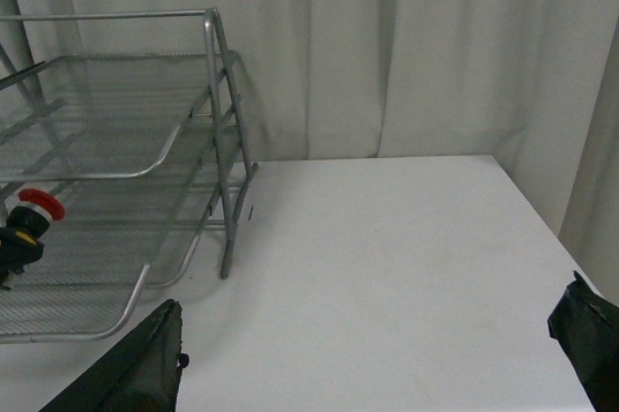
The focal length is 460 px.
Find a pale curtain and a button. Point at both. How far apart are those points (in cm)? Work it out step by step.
Pale curtain: pixel (429, 31), depth ≈ 64.3 cm
Button: pixel (49, 200), depth ≈ 42.3 cm
Difference in the image plane ≈ 47.0 cm
Depth difference = 64.3 - 42.3 = 22.0 cm
Distance = √(difference in the image plane² + depth difference²) = √(47.0² + 22.0²) = 51.9 cm
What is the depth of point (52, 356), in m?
0.42
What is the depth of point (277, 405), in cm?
37.6
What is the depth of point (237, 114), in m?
0.65
